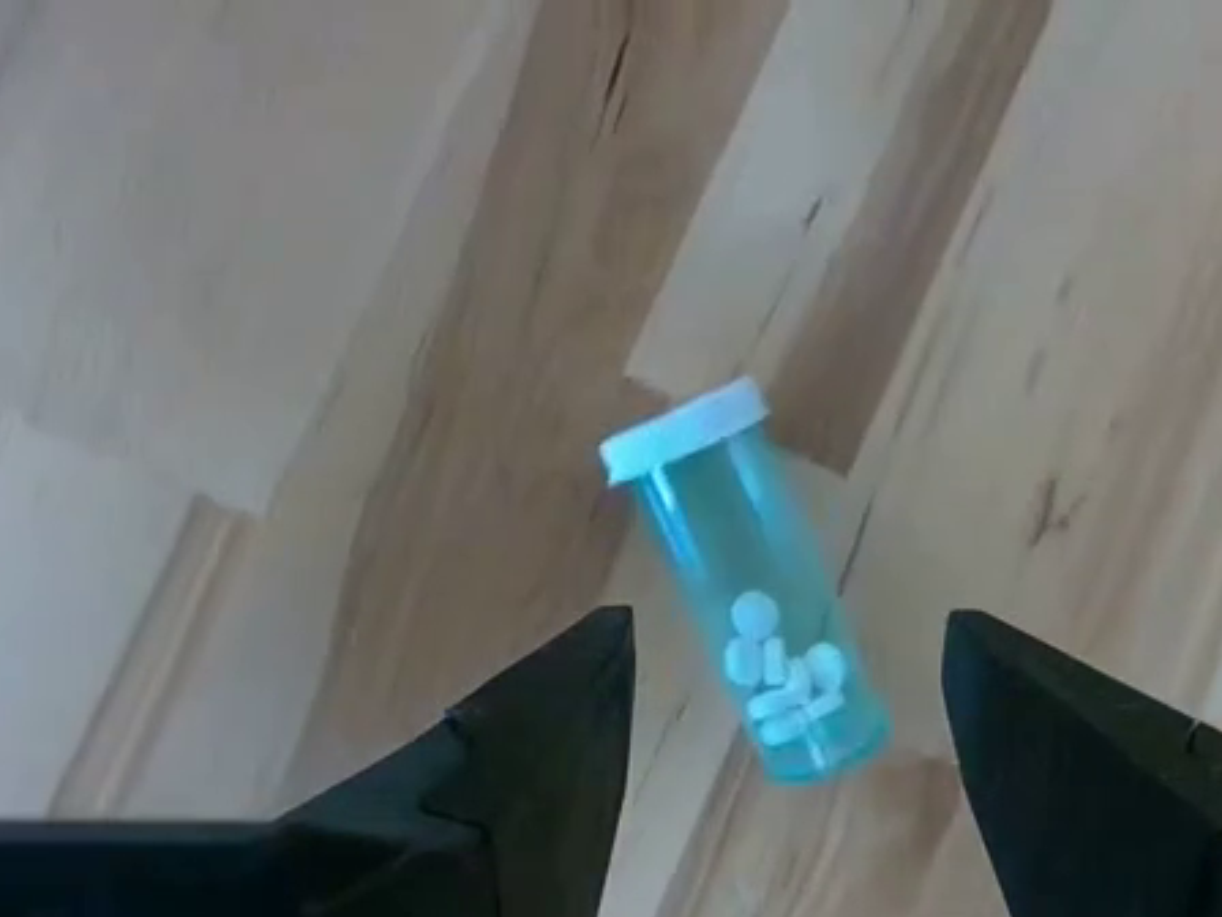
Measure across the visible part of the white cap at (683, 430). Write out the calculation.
Physical size ~ 2.8 cm
Opposite edges: (605, 466), (759, 396)
Apparent size = sqrt((759 - 605)**2 + (466 - 396)**2) = 169 px
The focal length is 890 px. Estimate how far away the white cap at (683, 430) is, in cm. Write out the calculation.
Depth = focal length * physical size / apparent size = 890 * 2.8 / 169 = 14.7 cm
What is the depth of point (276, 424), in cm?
15.2
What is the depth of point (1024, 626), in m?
0.170
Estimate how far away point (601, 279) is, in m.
0.158
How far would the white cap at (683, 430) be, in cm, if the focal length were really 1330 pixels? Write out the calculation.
Depth = focal length * physical size / apparent size = 1330 * 2.8 / 169 = 22.0 cm
